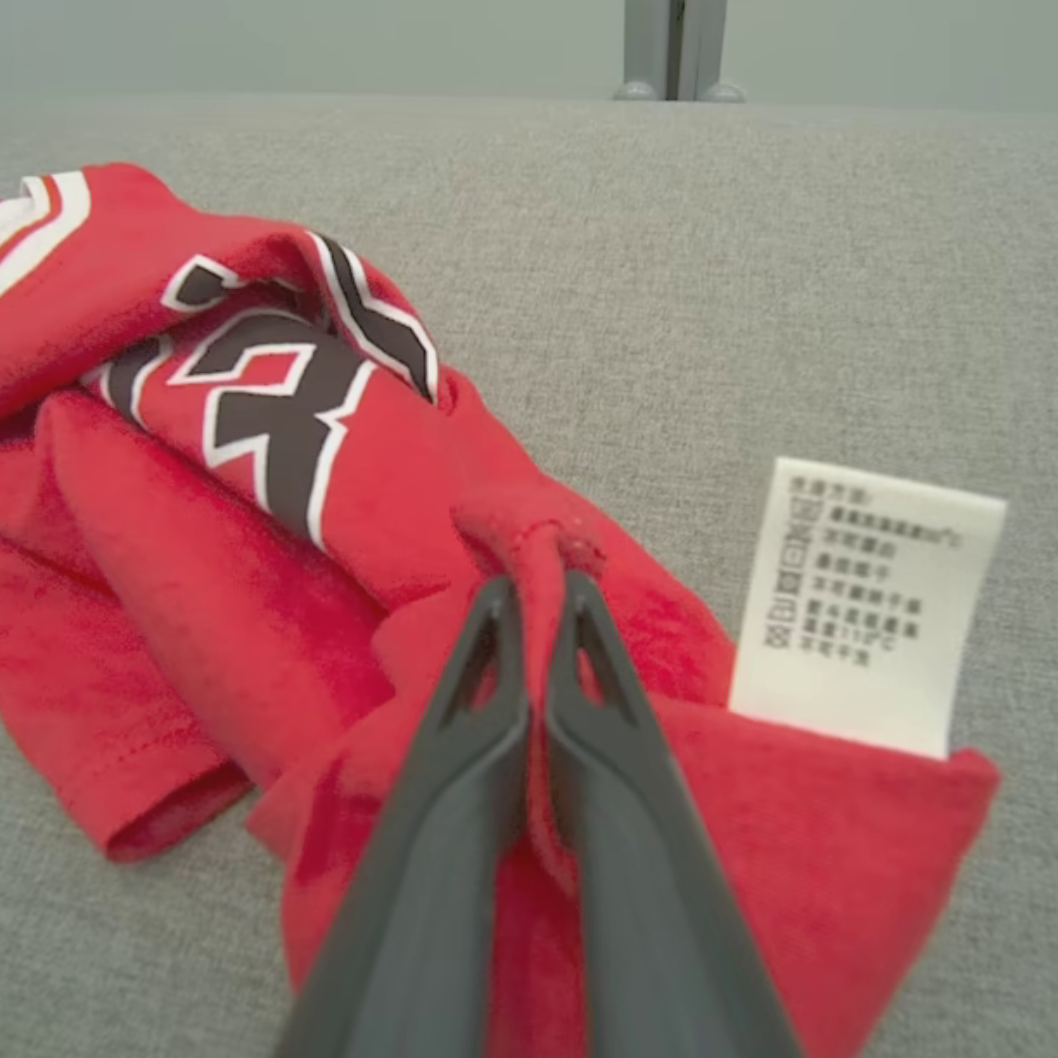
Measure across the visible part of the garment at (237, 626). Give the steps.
Physical size ≈ 12.0 cm
Opposite edges: (135, 857), (391, 284)
Size in the image = sqrt((391 - 135)^2 + (857 - 284)^2) = 628 px
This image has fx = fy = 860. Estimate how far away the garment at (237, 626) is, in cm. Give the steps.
Depth = focal length * physical size / size in the image = 860 * 12.0 / 628 = 16.4 cm
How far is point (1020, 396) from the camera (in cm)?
21.2
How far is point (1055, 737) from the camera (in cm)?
15.4
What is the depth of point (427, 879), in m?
0.064
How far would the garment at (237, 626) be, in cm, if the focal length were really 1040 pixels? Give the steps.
Depth = focal length * physical size / size in the image = 1040 * 12.0 / 628 = 19.9 cm
